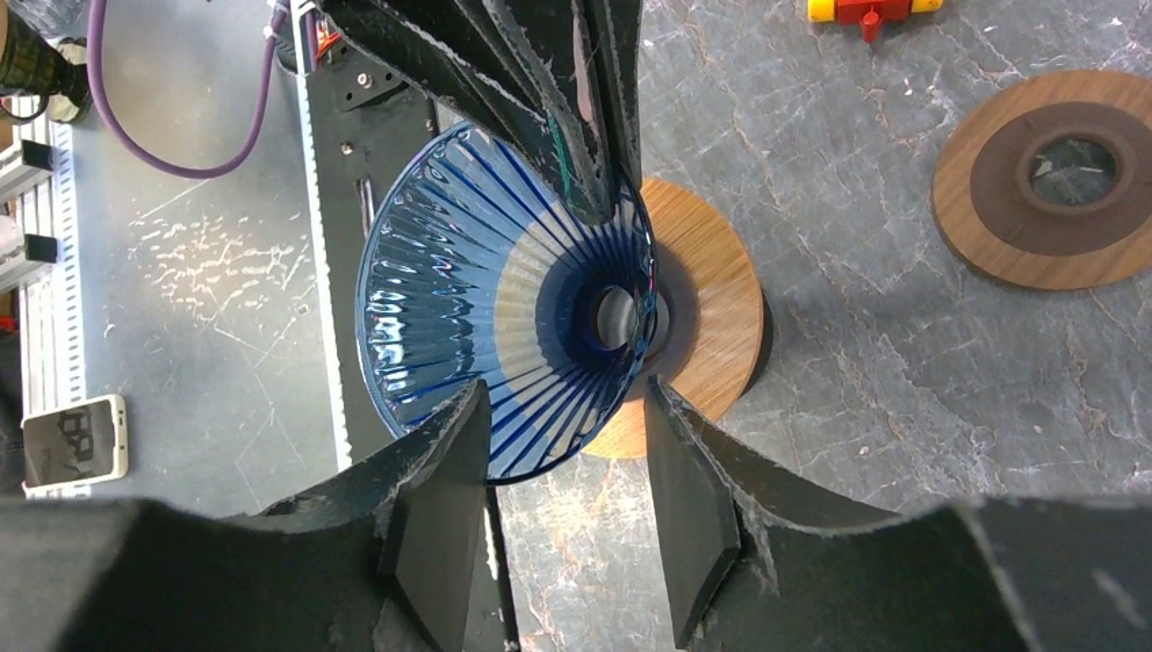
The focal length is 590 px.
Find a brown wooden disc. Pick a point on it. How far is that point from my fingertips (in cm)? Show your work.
Where the fingertips would meet: at (566, 394), depth ≈ 15.0 cm
Brown wooden disc: at (1042, 245), depth ≈ 26.2 cm
Ahead = object depth − fingertip depth = 26.2 − 15.0 = 11.2 cm
Right of the fingertips ≈ 21.3 cm
Down from the fingertips ≈ -5.4 cm
Distance = √(ahead² + right² + down²) = √(11.2² + 21.3² + (-5.4)²) = 24.7 cm
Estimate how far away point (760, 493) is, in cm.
7.8
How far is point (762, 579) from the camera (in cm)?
5.9
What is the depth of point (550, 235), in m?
0.20
